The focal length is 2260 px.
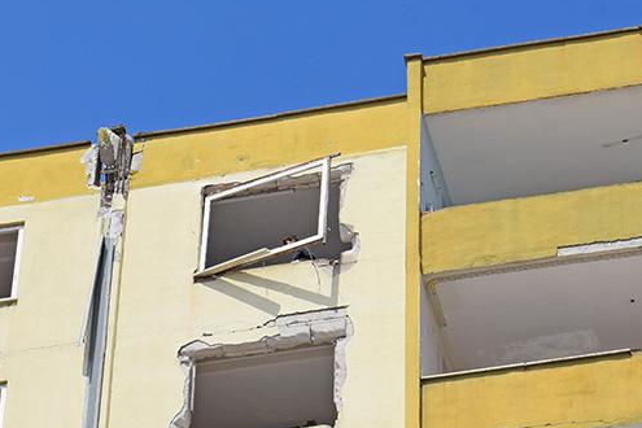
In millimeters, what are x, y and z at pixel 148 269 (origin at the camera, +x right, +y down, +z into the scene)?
(-2671, 854, 35120)

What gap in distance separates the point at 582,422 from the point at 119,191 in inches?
353

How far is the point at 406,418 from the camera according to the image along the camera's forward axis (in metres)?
32.3

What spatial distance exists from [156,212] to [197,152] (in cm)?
126

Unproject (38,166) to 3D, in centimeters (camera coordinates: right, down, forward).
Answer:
(-459, -77, 3686)

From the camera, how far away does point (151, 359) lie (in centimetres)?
3412

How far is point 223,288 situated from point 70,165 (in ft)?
12.6

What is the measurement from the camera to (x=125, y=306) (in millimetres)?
34791

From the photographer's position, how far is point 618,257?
3347 cm

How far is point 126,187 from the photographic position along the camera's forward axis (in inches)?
1426

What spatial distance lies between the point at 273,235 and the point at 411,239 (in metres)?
3.52

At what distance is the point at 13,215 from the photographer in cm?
3644

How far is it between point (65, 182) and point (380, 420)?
7.32m

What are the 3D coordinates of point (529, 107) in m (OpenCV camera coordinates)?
(3.28, -1.68, 35.29)

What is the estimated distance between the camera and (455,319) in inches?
1368

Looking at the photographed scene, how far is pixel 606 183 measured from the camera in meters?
36.5

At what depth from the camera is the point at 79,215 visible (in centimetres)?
3604

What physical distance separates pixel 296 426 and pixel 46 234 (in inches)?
197
